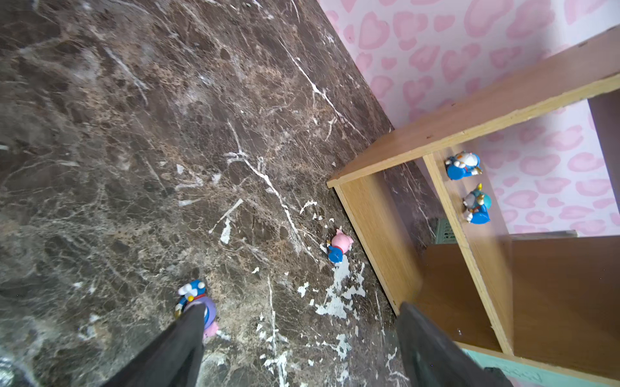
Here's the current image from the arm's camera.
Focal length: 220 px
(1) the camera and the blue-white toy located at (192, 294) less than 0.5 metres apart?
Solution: Yep
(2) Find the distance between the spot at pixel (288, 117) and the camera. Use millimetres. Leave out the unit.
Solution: 362
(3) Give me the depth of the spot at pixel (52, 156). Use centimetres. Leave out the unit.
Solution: 18.1
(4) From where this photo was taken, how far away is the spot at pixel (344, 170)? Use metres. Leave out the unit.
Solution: 0.394
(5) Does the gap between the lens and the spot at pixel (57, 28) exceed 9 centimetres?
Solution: Yep
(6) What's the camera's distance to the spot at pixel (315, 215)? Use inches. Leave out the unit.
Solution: 14.0
